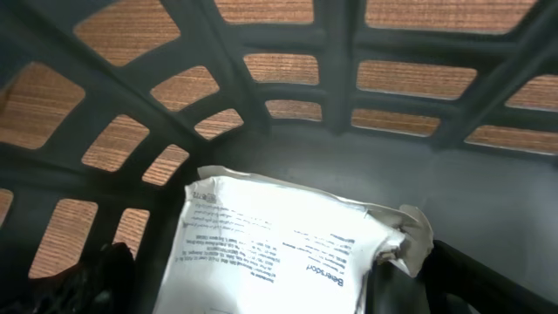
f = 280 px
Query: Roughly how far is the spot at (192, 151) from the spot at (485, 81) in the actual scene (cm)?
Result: It comes to 10 cm.
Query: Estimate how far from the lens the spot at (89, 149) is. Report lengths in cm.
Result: 8 cm or so.
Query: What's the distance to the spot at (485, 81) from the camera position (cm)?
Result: The depth is 6 cm.
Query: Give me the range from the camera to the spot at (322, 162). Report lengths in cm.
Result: Its depth is about 11 cm.
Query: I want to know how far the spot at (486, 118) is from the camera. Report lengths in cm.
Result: I'd say 8 cm.
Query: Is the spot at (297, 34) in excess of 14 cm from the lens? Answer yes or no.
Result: no
